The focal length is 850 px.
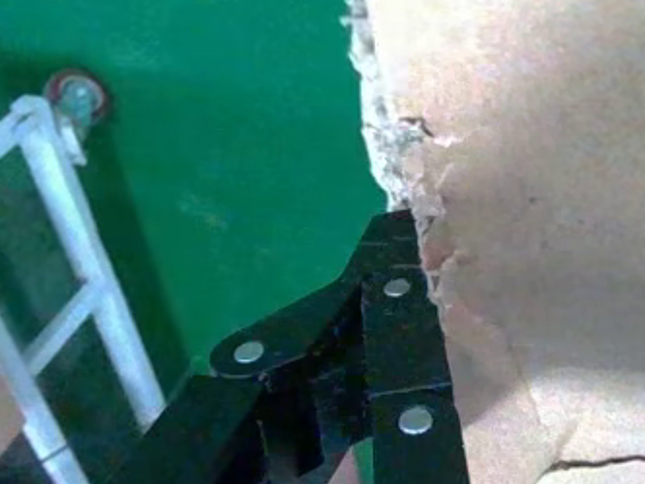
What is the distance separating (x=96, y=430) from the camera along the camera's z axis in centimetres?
214.9

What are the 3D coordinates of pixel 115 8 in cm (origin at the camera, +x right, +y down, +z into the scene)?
(-30.6, -35.9, 136.7)

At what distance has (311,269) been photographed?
157.9 centimetres

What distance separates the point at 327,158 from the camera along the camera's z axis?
137.9cm

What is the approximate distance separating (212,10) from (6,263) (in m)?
0.861

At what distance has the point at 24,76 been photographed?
1.561 meters

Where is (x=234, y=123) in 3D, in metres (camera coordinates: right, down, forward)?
(-0.135, -0.193, 1.419)

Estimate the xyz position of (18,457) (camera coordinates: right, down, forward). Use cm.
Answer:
(-49.2, 35.8, 161.0)

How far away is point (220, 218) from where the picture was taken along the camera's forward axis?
5.221 feet

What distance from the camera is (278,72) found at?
1.308 metres

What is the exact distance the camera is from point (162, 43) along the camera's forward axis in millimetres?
1373

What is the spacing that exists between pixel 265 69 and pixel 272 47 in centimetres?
4.4

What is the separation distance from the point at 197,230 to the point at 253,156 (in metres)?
0.251

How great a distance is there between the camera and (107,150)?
1597 mm

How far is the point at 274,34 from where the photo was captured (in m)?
1.260
